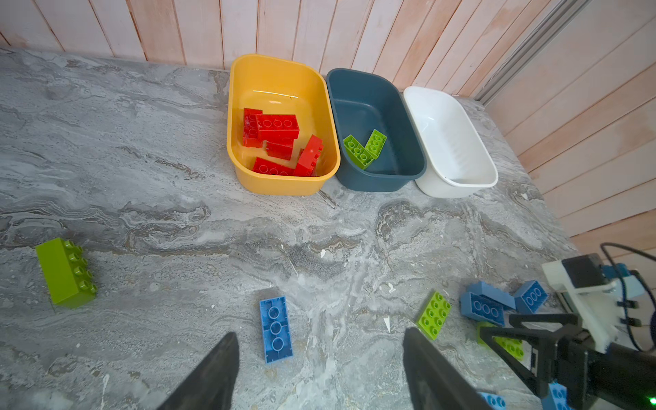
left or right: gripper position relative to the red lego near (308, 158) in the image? right
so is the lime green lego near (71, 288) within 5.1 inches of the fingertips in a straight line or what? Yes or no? No.
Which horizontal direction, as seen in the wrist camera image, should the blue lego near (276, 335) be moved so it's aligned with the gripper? right
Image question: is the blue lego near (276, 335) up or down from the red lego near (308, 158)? down
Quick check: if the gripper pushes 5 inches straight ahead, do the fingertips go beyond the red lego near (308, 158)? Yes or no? No.
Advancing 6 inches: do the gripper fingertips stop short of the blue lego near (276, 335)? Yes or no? No.
